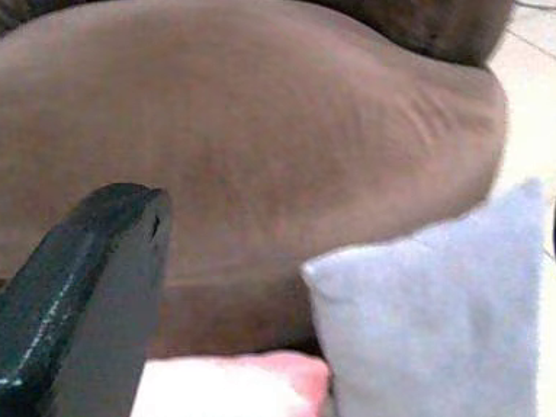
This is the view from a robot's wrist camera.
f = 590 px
The grey pillow at <433, 349> is at a depth of 498 mm.
Going straight from the grey pillow at <433, 349> to the surface at <199, 284> covers 207 mm.
As the crow flies, the surface at <286, 73> to the surface at <154, 89> is 143 mm.
The camera is separated from the surface at <459, 377> by 513 mm.
The 3D distance between the surface at <232, 119> and the surface at <475, 170> comes to 260 mm.
The surface at <475, 170> is at a depth of 612 mm.
The z-distance from the camera to the surface at <468, 387> is 520 mm.
